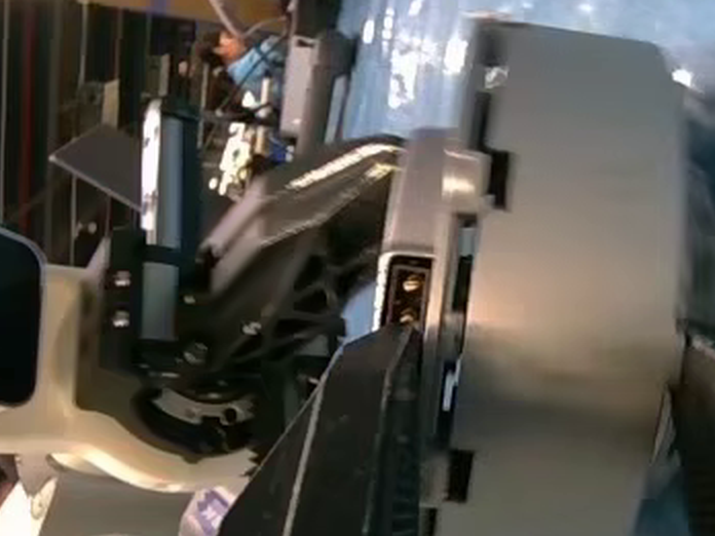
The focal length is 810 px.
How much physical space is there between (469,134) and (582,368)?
0.032m

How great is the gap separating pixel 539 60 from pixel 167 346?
110mm

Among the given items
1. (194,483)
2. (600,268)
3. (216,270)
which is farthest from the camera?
(194,483)

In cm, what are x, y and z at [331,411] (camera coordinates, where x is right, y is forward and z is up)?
(-0.2, 7.7, -1.4)

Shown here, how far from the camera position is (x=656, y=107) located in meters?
0.096

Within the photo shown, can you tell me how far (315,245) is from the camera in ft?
0.494

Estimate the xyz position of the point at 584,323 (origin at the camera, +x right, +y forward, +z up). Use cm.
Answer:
(2.5, 8.8, -0.6)

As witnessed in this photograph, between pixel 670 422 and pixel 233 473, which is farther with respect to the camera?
pixel 233 473

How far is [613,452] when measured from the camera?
0.290 feet

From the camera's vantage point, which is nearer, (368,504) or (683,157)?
(368,504)

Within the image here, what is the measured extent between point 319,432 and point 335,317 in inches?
3.87

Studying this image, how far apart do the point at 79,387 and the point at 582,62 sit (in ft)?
0.446

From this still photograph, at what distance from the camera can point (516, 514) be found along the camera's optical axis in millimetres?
95

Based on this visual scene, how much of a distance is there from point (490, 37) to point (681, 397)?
0.176 ft

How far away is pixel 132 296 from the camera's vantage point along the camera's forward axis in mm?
180

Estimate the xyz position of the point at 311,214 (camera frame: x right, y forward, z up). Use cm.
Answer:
(-0.8, 14.7, 1.0)

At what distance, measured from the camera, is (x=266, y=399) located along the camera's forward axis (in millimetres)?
192

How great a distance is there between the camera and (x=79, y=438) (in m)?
0.194

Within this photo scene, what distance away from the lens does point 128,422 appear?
0.631 feet

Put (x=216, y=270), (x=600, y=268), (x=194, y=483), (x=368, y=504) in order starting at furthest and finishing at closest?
(x=194, y=483) → (x=216, y=270) → (x=600, y=268) → (x=368, y=504)

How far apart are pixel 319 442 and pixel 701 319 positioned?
52 millimetres

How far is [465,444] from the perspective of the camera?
0.301 feet

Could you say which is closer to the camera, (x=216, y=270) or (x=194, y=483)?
(x=216, y=270)
